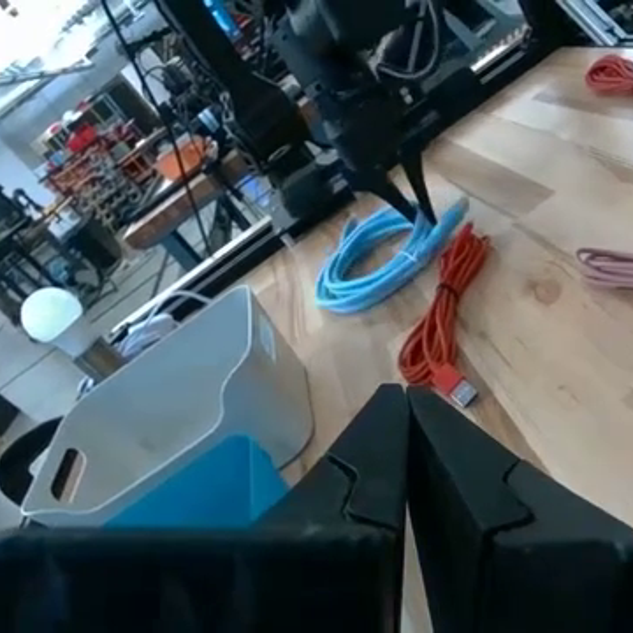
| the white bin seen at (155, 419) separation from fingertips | 43.3 cm |
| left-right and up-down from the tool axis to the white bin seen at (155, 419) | left by 19.0 cm, then down by 19.3 cm |
